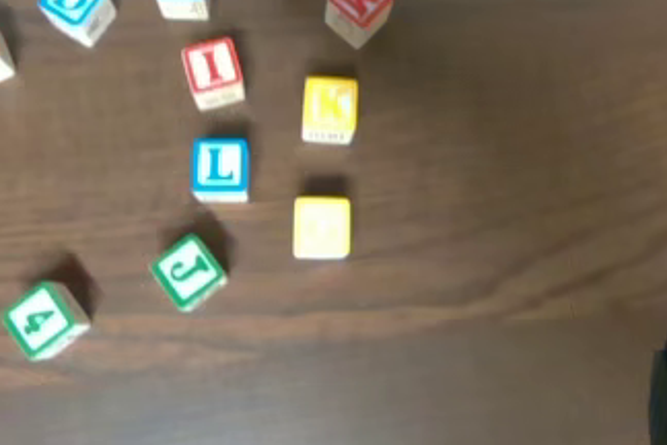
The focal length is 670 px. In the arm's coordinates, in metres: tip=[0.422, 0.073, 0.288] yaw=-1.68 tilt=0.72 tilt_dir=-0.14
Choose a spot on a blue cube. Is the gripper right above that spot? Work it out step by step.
Blue cube: pixel (219, 155)
Spot straight below the gripper: (285, 372)
Offset right in the picture ≈ -0.039 m
Offset up in the picture ≈ 0.115 m
Picture right, in the arm's axes = (cos(yaw), sin(yaw)) = (cos(-1.68), sin(-1.68)) = (-0.109, -0.994)
Picture up, in the arm's axes = (-sin(yaw), cos(yaw)) = (0.994, -0.109)
Move = offset right × picture right + offset up × picture up = -0.039 × (-0.109, -0.994) + 0.115 × (0.994, -0.109) = (0.119, 0.026) m
Goal = tip + move = (0.422, 0.073) + (0.119, 0.026) = (0.541, 0.099) m
Distance to move = √(0.119² + 0.026²) = 0.122 m
Lined up (within 0.02 m)? 0.122 ≥ 0.02, so no
